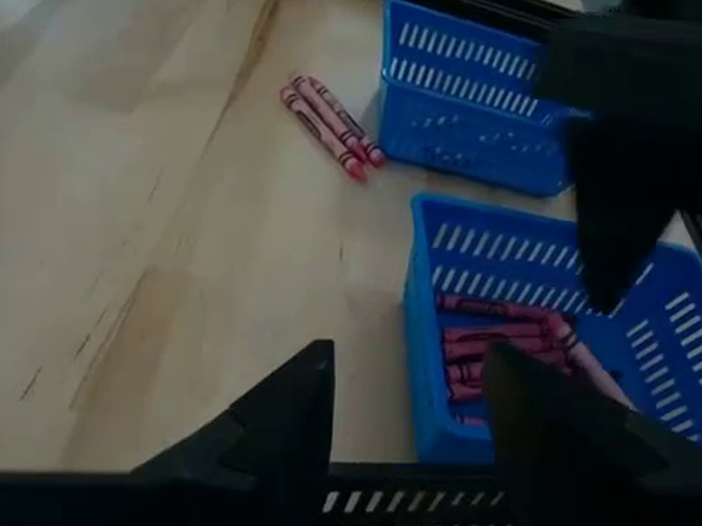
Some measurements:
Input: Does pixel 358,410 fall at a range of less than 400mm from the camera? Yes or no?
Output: yes
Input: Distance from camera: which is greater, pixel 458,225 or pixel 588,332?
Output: pixel 588,332
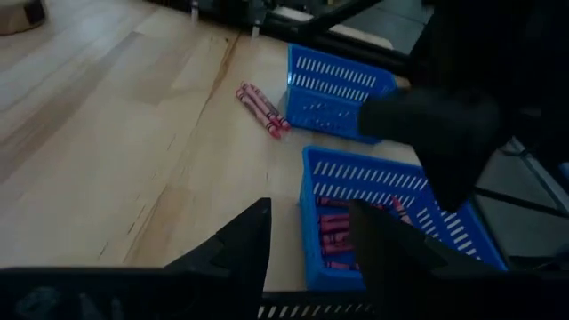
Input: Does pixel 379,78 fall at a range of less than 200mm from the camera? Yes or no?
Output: no
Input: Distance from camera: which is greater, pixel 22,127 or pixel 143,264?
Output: pixel 22,127
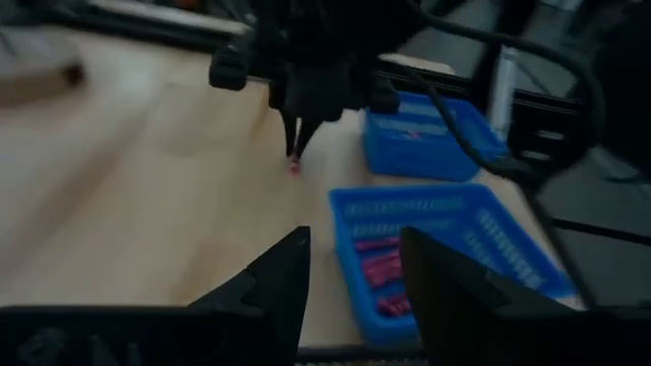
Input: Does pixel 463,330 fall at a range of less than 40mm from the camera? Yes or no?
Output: no
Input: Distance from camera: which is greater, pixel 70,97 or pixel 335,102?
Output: pixel 70,97
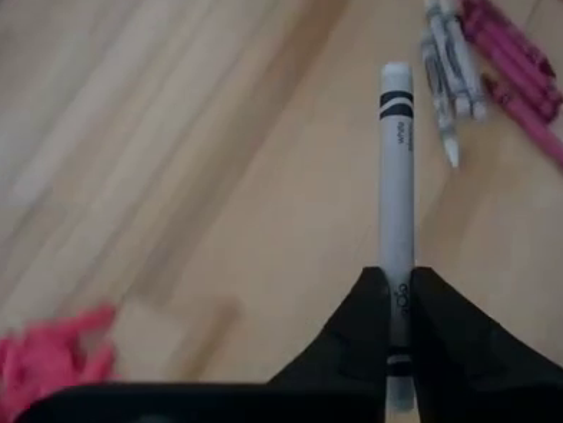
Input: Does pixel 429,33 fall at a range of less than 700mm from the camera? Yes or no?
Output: yes
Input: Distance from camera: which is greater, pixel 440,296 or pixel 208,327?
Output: pixel 208,327
